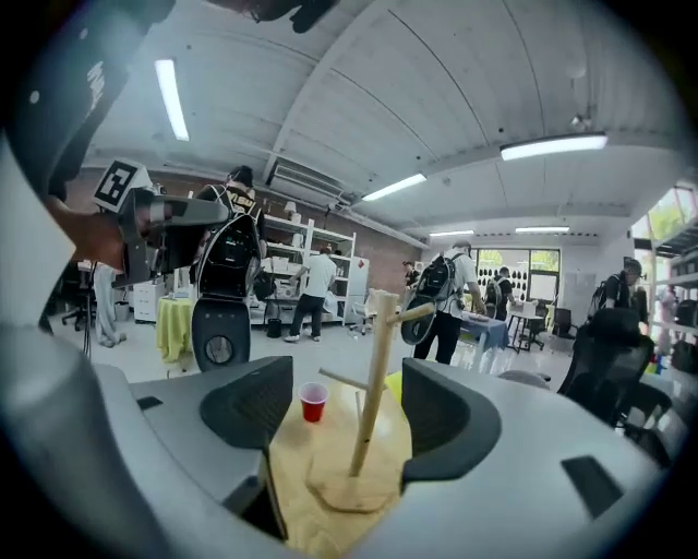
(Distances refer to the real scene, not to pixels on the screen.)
**Question:** What's the distance between pixel (346,272) and pixel (207,176)? Roughly is fine.
**Answer:** Roughly 3.5 m in a straight line.

**Question:** Depth reading at pixel (408,217)? Roughly is fine.
**Answer:** Depth: 4.3 m.

**Question:** What distance is pixel (229,166) from the camera at? Roughly is fine.
**Answer:** Maybe 2.5 m.

**Question:** what depth is pixel (299,246) at
Roughly is fine.
**Answer:** About 2.9 m.

**Question:** Please tell me whether pixel (468,177) or pixel (340,298) is farther from the camera.
**Answer:** Farther: pixel (340,298)

**Question:** Quick one: depth of pixel (346,272)? Roughly is fine.
**Answer:** About 3.6 m.

**Question:** For this image, determine the depth of pixel (207,176). Roughly is fine.
**Answer:** It's roughly 2.3 m from the lens.

